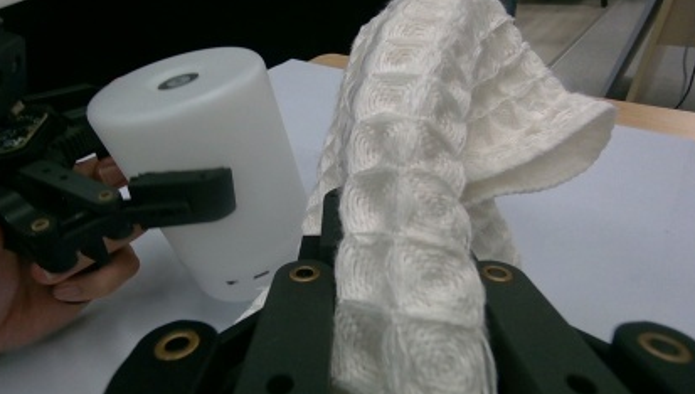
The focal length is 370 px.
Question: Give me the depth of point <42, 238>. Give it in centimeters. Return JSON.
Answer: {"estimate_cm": 13.2}

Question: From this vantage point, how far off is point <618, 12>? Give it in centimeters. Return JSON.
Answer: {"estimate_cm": 242.4}

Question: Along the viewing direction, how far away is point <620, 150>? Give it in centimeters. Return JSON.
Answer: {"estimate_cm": 30.4}

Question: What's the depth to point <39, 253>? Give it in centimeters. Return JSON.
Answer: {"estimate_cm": 13.6}

